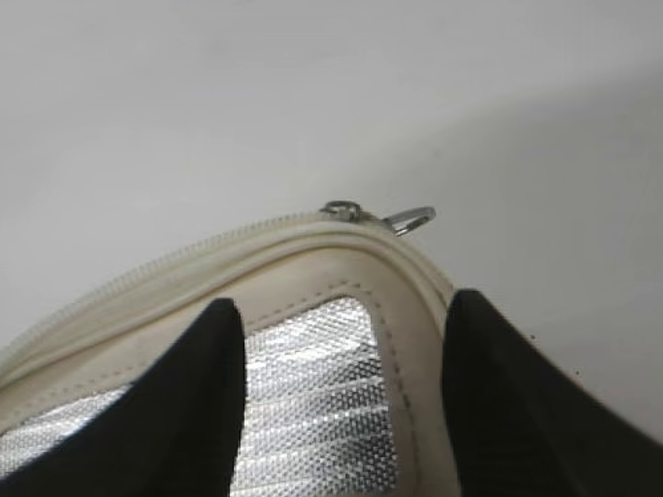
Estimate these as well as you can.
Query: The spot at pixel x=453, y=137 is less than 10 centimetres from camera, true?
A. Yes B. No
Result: B.
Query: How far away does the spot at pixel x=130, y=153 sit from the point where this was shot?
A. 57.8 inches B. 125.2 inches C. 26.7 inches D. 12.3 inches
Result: D.
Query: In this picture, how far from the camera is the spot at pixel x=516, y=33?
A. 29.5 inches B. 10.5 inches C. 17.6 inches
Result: B.
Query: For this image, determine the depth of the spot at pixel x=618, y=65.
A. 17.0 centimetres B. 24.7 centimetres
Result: B.
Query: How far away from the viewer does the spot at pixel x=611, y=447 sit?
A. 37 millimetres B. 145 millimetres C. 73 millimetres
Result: C.
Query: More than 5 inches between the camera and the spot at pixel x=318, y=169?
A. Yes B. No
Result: A.
